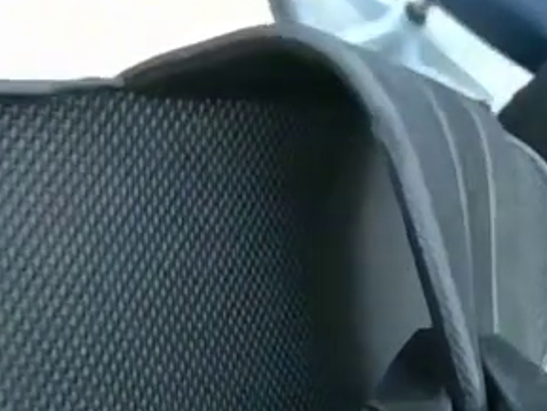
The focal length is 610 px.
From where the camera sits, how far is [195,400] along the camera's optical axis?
0.462ft

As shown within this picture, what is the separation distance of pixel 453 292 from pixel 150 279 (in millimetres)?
82

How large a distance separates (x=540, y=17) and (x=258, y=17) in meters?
0.80

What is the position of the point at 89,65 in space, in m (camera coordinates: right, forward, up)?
(-0.067, 0.256, 0.053)

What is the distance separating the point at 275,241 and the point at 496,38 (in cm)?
92.9

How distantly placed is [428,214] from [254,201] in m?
0.07

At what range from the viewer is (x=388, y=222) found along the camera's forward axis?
150 millimetres

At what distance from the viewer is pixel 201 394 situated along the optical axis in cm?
14.1

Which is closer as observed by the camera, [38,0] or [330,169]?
[330,169]

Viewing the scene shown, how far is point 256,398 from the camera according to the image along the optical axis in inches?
5.65

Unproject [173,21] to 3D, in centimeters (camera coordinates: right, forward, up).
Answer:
(-4.0, 27.8, 7.7)

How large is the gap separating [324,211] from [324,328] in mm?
29

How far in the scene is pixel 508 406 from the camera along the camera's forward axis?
72 millimetres

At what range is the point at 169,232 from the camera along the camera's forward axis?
145 mm

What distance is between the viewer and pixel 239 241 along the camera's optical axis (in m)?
0.15

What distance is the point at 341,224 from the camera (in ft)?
0.50

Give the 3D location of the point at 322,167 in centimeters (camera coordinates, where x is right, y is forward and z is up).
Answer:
(1.2, 15.2, 0.9)

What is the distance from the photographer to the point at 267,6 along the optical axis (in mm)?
303

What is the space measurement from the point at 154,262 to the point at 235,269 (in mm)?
18
